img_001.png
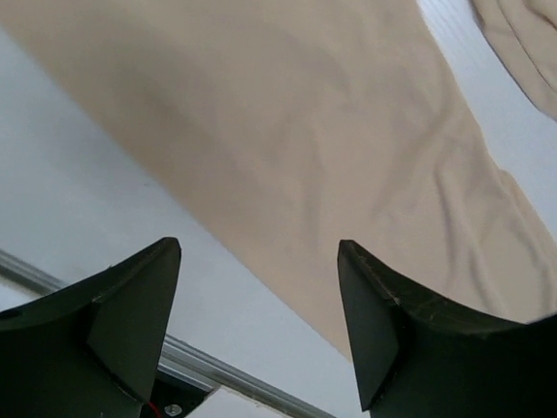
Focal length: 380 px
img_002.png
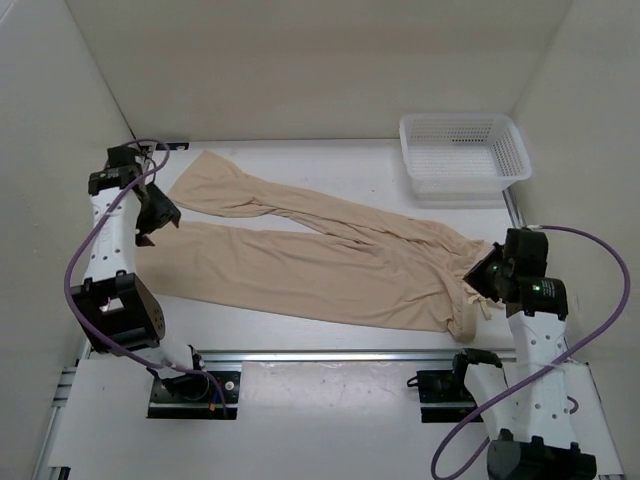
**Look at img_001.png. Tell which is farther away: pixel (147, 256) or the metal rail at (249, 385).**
metal rail at (249, 385)

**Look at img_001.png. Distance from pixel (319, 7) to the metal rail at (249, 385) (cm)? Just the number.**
40.1

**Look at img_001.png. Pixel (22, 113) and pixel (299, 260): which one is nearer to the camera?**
pixel (22, 113)

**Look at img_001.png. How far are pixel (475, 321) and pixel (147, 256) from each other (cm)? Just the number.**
9.3

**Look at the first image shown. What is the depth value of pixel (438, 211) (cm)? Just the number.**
34.9

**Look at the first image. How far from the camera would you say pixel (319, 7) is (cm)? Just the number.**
25.3

